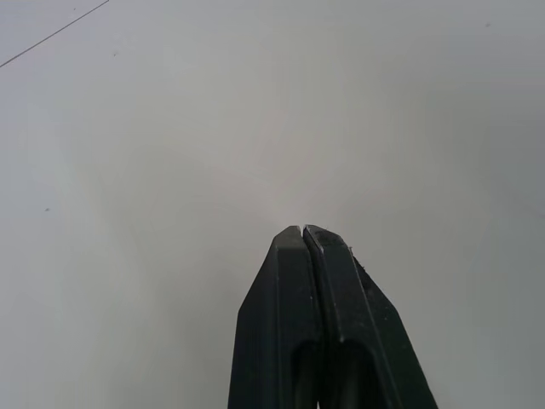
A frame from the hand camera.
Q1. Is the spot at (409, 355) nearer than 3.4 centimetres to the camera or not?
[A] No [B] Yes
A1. [A] No

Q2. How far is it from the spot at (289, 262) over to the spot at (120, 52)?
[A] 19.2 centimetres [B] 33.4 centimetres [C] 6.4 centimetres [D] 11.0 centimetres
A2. [A] 19.2 centimetres

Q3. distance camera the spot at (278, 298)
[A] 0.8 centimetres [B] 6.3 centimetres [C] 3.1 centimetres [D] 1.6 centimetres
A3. [B] 6.3 centimetres

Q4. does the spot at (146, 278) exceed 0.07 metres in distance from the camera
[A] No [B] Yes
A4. [B] Yes

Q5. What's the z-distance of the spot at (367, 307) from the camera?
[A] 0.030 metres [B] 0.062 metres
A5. [B] 0.062 metres

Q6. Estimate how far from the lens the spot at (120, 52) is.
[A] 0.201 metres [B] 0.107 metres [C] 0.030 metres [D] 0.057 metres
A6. [A] 0.201 metres

